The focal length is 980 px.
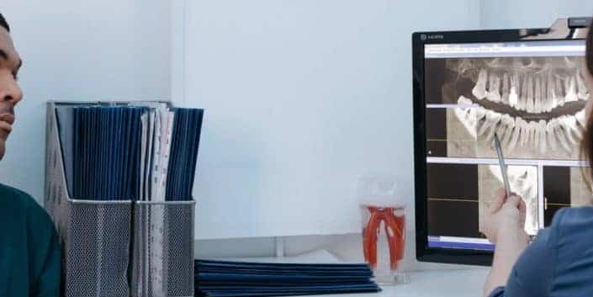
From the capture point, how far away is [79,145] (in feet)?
5.49

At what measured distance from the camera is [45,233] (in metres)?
1.71

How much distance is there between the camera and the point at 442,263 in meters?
1.93

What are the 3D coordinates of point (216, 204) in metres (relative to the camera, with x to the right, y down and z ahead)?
(-0.16, 0.11, 1.95)

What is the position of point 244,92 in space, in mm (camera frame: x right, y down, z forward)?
(-104, -113, 1958)

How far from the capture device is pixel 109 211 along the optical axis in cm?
167

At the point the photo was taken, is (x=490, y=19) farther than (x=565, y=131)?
Yes

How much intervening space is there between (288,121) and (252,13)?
0.23 m

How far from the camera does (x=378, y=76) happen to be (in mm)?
2056

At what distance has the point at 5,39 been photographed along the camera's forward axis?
1648 millimetres

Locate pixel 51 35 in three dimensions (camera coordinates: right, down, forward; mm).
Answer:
(-493, -227, 1974)

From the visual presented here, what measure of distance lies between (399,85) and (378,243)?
0.36m

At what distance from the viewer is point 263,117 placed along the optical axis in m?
1.97

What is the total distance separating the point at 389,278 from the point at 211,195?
388 millimetres

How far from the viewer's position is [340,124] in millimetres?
2030

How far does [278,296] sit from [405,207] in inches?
13.7

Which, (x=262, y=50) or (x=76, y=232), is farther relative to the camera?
(x=262, y=50)

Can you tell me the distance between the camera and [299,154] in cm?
200

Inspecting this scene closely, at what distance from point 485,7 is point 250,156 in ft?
2.28

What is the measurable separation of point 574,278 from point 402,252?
84 cm
